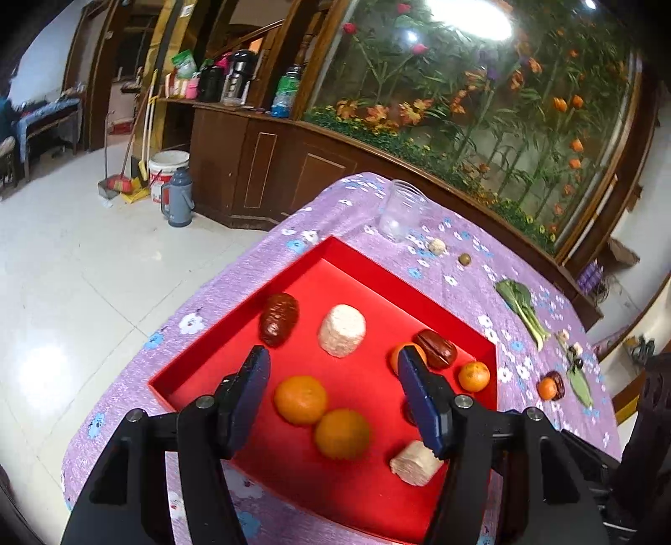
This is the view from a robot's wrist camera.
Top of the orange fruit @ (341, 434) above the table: 0.036 metres
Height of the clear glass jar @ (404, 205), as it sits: 0.079 metres
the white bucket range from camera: 1.250 metres
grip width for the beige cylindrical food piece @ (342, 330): 0.034 metres
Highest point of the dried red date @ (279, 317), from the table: 0.034 metres
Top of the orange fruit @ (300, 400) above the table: 0.035 metres
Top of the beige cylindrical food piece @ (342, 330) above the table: 0.037 metres
